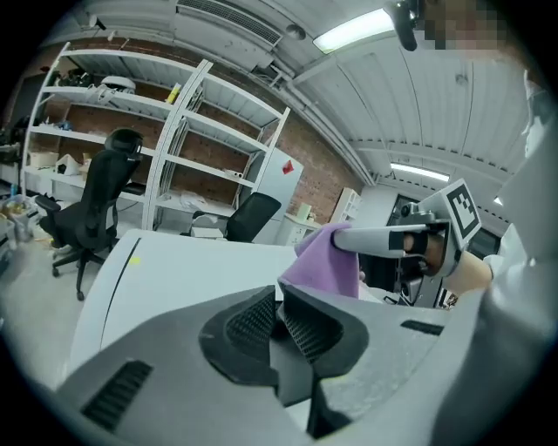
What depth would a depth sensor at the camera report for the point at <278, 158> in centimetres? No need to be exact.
148 cm

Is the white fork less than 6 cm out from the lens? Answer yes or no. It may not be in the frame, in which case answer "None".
None

